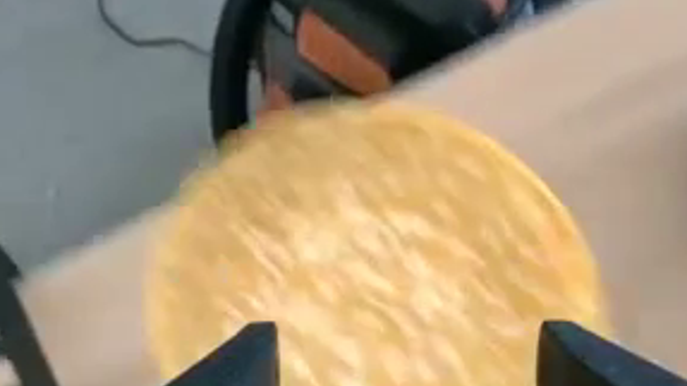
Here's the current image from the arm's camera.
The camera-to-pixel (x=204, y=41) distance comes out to 161.9 centimeters.
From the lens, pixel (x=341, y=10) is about 96.2 centimeters away.
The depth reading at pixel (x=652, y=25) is 37.4 centimeters.
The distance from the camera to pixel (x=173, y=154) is 147.0 centimeters.
